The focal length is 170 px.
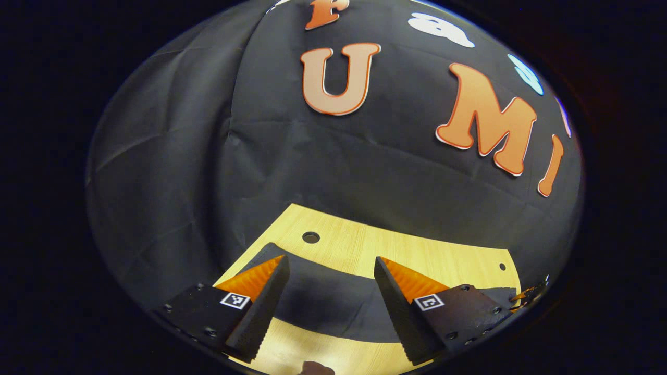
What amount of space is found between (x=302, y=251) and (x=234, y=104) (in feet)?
2.145

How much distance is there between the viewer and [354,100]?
0.385 metres

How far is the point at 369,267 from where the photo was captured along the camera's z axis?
41.4 cm

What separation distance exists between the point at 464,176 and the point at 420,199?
0.167 m

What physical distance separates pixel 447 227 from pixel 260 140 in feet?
2.629

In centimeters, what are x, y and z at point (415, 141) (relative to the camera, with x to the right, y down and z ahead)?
(21.5, -15.2, 38.5)

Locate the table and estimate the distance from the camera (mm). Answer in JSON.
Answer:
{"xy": [365, 245], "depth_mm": 498}

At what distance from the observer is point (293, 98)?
1.438 ft

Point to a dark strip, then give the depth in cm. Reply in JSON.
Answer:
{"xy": [333, 297], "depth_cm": 31.1}

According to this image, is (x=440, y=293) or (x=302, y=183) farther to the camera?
(x=302, y=183)

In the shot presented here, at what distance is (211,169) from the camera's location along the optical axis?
0.512 meters

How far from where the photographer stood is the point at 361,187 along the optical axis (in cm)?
52.0

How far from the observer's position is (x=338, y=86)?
38.0cm

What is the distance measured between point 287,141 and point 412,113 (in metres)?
0.399

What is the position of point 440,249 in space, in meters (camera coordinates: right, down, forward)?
(0.410, 0.250, 0.512)

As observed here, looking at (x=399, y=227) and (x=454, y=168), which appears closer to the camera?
(x=454, y=168)

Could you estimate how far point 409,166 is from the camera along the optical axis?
0.430 metres

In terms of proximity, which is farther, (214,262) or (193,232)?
(214,262)

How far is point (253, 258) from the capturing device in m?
0.375
